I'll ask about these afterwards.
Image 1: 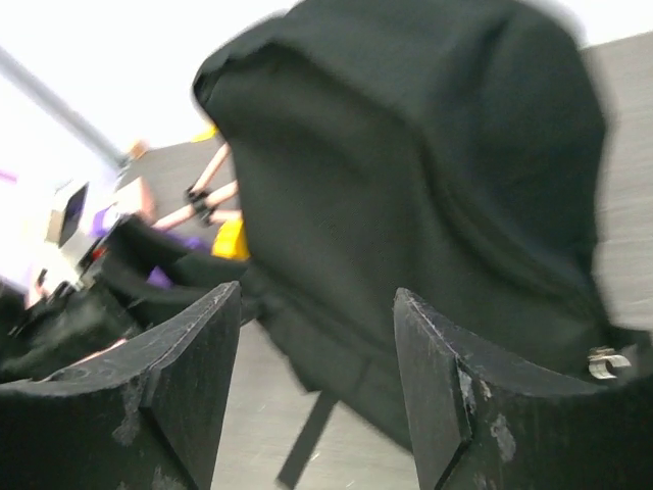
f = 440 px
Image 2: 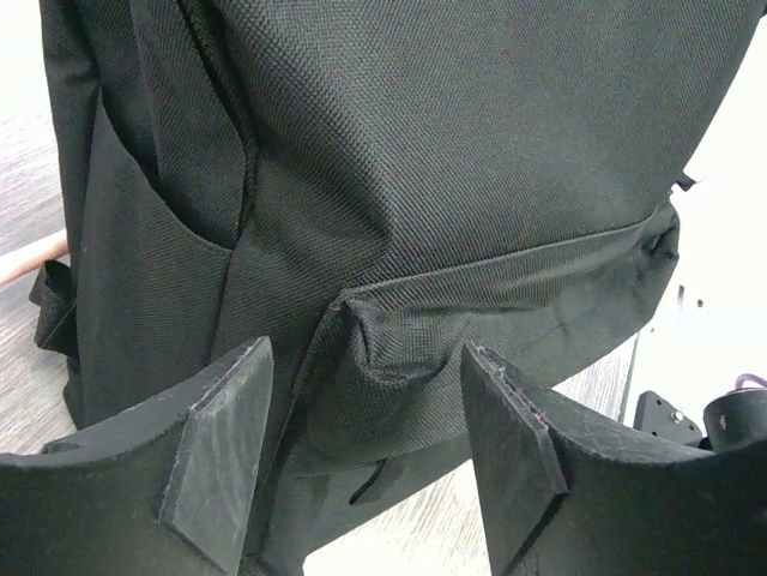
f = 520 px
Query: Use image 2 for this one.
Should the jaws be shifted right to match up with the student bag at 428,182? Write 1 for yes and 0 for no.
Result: 1
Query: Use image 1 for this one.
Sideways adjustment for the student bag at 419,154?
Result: right 41 mm
